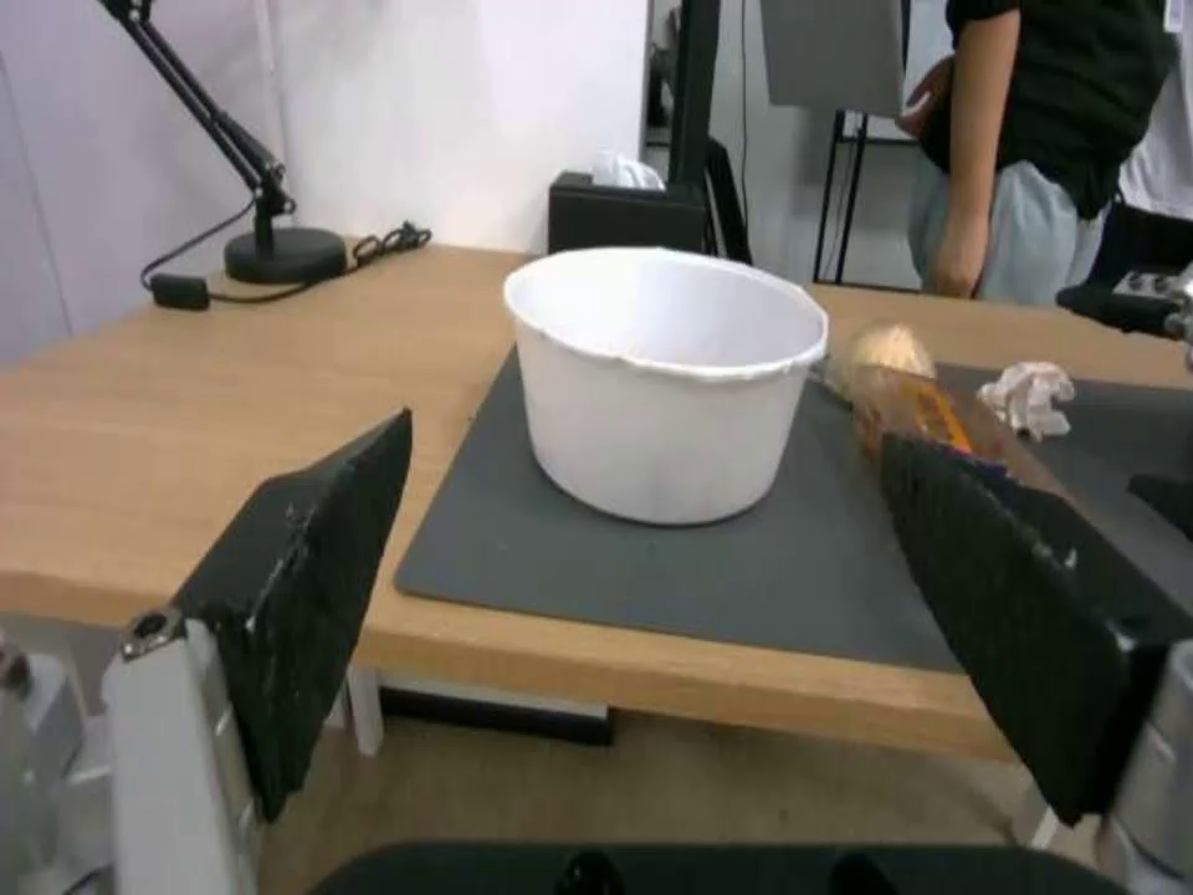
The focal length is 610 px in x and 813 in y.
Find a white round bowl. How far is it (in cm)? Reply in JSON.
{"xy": [694, 399], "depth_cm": 34.5}
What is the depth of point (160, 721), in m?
0.06
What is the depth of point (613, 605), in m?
0.34
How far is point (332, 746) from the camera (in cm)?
122.8
